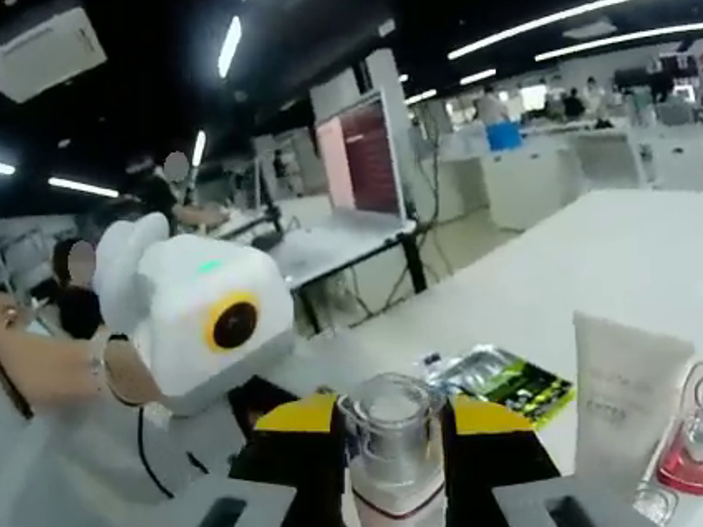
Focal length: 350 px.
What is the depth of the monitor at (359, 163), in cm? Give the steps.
Physical span ≈ 21.5 cm
Endpoints: (348, 108), (370, 212)
Apparent span = √((370 - 348)² + (212 - 108)²) = 106 px
Distance from the camera = focal length · physical span / apparent span = 350 · 21.5 / 106 = 71.0 cm
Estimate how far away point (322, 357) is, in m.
0.518
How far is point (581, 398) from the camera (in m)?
0.143
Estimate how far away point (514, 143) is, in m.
2.878
